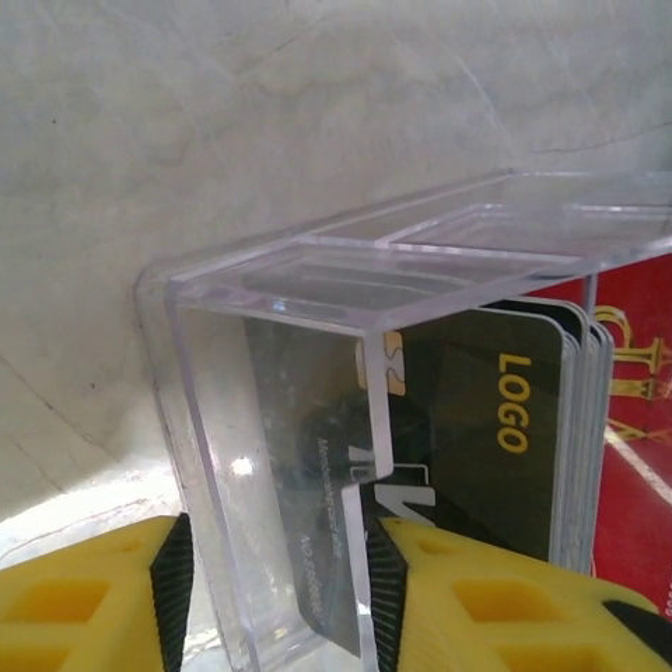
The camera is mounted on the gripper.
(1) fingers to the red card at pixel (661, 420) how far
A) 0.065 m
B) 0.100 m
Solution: A) 0.065 m
